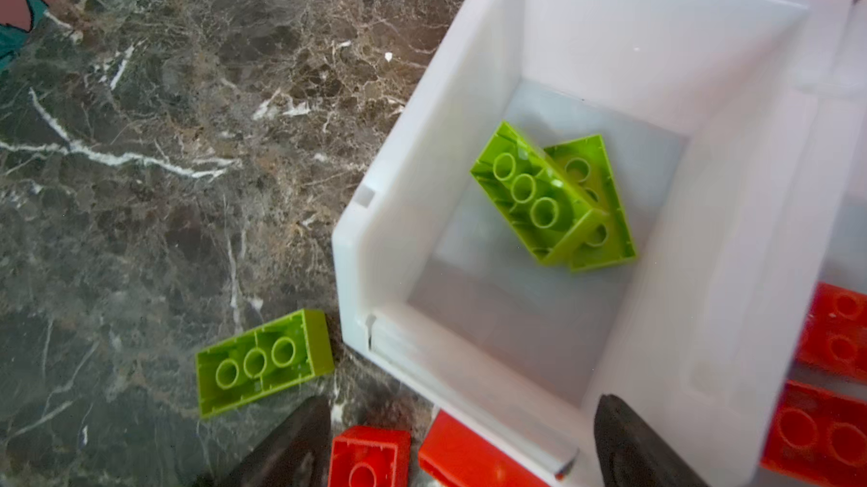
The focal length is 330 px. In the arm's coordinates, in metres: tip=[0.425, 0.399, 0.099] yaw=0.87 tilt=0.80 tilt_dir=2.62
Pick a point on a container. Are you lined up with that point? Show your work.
Container: at (380, 239)
Going straight down, the gripper lands at: (471, 395)
Offset right in the image ~ -0.030 m
Offset up in the image ~ 0.052 m
Image right, in the arm's axes = (cos(yaw), sin(yaw)) = (cos(0.87), sin(0.87)) = (0.645, 0.764)
Image up, in the arm's axes = (-sin(yaw), cos(yaw)) = (-0.764, 0.645)
Move = offset right * image right + offset up * image up = -0.030 * (0.645, 0.764) + 0.052 * (-0.764, 0.645) = (-0.059, 0.011) m
Target = tip + move = (0.425, 0.399) + (-0.059, 0.011) = (0.366, 0.410) m
Distance to move = sqrt((-0.059)**2 + 0.011**2) = 0.060 m
Lined up (within 0.02 m)? 0.060 >= 0.02, so no
